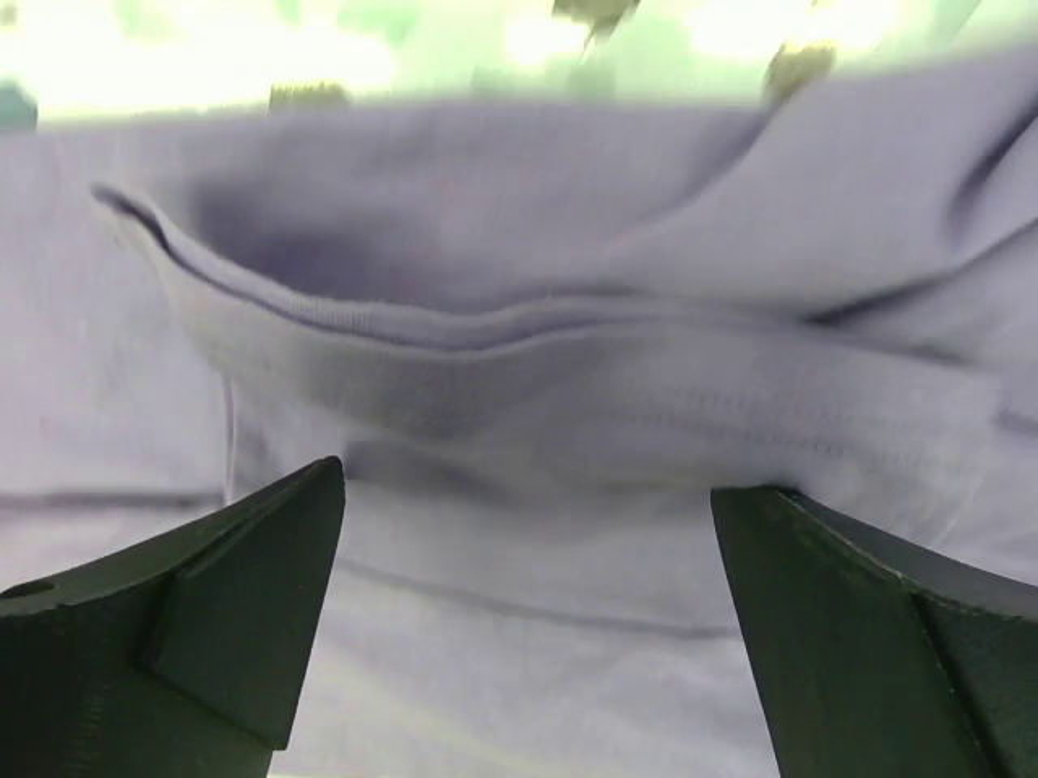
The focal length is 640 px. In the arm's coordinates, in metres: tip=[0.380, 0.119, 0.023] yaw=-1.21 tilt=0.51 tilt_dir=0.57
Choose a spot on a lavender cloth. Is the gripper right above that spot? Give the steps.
Lavender cloth: pixel (553, 323)
Spot straight below the gripper: (525, 475)
Gap right in the image ≈ 0.006 m
Gap up in the image ≈ 0.037 m
Image right, in the arm's axes = (cos(yaw), sin(yaw)) = (cos(-1.21), sin(-1.21)) = (0.353, -0.936)
Image up, in the arm's axes = (-sin(yaw), cos(yaw)) = (0.936, 0.353)
Move = gap right × image right + gap up × image up = 0.006 × (0.353, -0.936) + 0.037 × (0.936, 0.353) = (0.037, 0.007) m
Goal = tip + move = (0.380, 0.119) + (0.037, 0.007) = (0.417, 0.126) m
Distance to move = √(0.037² + 0.007²) = 0.038 m
Lined up (within 0.02 m)? 0.038 ≥ 0.02, so no
